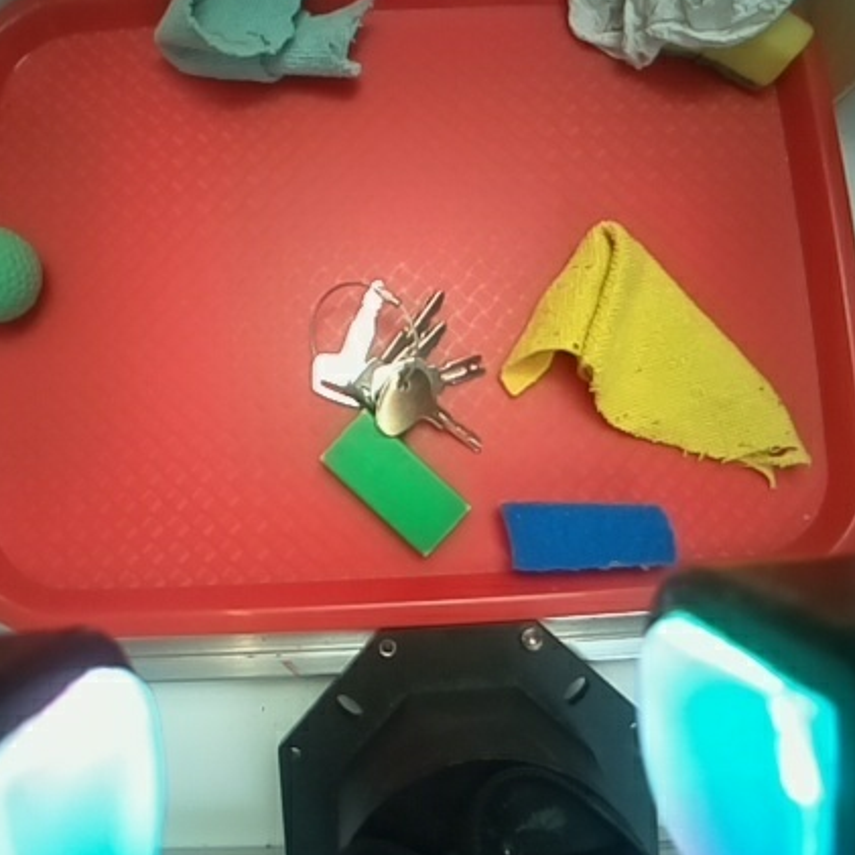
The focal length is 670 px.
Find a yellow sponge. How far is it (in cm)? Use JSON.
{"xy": [762, 49], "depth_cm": 29.2}
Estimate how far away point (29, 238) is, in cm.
29.7
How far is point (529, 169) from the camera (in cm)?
30.8
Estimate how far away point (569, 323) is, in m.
0.281
